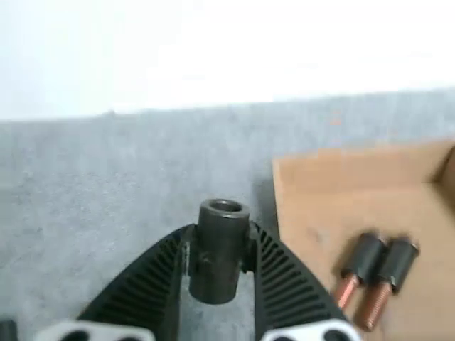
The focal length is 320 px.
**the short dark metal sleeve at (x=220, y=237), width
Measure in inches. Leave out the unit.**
0.8

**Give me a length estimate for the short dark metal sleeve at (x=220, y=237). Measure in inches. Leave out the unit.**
1.6

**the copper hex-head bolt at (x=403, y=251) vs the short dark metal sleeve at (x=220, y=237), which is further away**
copper hex-head bolt

